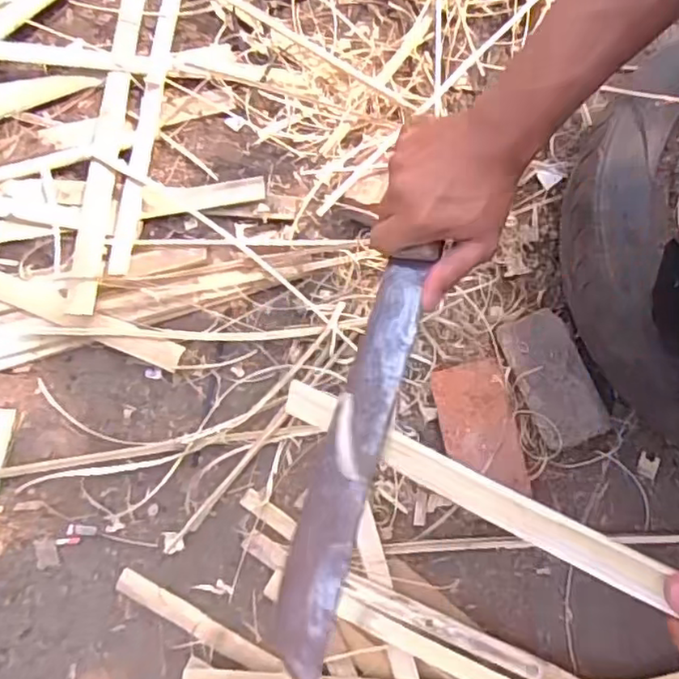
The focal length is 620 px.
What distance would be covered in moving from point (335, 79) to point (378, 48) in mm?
73

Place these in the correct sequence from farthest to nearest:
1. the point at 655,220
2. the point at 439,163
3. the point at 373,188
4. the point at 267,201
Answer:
1. the point at 267,201
2. the point at 373,188
3. the point at 655,220
4. the point at 439,163

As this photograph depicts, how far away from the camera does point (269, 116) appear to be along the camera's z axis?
84.1 cm

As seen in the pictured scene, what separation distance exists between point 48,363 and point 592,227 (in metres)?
0.69

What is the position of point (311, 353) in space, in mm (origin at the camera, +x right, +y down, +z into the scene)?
(-28, 8, 799)

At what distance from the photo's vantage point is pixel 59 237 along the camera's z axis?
86.1 centimetres

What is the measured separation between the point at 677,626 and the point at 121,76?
877mm

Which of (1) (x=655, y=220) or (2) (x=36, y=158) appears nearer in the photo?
(1) (x=655, y=220)

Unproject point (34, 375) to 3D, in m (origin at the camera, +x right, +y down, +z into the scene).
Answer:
(-0.378, 0.033, 0.863)

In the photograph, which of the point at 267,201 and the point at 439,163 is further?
the point at 267,201

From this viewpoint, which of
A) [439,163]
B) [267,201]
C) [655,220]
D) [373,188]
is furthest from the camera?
[267,201]

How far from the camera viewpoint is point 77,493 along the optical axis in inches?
32.80

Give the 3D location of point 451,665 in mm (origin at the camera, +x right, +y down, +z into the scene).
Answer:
(131, 346, 732)

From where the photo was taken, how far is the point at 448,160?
1.342 feet

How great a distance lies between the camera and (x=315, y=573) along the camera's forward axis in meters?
0.39

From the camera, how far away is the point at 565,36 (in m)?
0.36

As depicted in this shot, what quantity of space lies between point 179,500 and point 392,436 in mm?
494

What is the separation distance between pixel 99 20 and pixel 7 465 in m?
0.61

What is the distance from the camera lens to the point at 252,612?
801mm

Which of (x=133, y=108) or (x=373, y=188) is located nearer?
(x=373, y=188)

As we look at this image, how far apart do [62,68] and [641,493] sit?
94.9 centimetres

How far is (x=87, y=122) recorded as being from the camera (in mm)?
874

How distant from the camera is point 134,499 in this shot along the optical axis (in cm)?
82.6
